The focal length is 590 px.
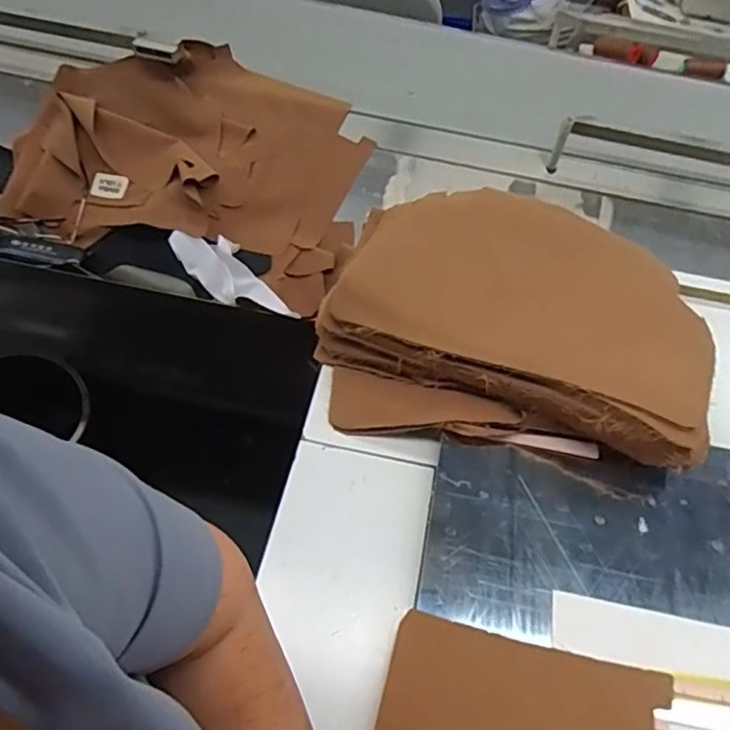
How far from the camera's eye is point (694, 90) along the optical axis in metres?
1.45

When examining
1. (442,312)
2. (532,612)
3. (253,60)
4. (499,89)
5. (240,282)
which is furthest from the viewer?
(499,89)

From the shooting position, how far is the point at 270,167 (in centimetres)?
102.1

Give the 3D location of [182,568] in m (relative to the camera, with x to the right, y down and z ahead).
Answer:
(-0.092, 0.104, 0.300)

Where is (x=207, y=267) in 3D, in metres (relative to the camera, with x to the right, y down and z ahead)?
(-0.246, -0.153, 0.943)

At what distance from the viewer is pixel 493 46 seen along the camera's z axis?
4.365 ft

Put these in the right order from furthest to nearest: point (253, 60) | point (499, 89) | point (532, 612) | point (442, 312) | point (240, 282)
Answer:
point (499, 89), point (253, 60), point (240, 282), point (442, 312), point (532, 612)

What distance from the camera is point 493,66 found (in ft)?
4.51

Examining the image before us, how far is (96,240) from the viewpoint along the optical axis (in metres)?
0.96

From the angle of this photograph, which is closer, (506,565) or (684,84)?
(506,565)

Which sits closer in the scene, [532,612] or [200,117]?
[532,612]

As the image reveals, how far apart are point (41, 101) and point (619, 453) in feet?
3.40

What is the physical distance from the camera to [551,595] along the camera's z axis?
21.22 inches

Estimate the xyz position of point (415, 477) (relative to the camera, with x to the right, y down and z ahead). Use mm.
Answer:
(54, 119, 617)

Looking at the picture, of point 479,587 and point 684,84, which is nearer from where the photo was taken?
point 479,587

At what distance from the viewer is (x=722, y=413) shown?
2.342ft

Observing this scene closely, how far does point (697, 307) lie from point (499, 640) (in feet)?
1.77

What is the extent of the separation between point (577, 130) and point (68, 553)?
99.4 centimetres

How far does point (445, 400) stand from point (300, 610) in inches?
10.48

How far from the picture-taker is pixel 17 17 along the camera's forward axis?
95.1 centimetres

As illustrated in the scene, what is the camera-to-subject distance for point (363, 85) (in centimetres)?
132.2

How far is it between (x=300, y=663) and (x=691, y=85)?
62.51 inches

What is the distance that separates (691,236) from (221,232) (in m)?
0.80
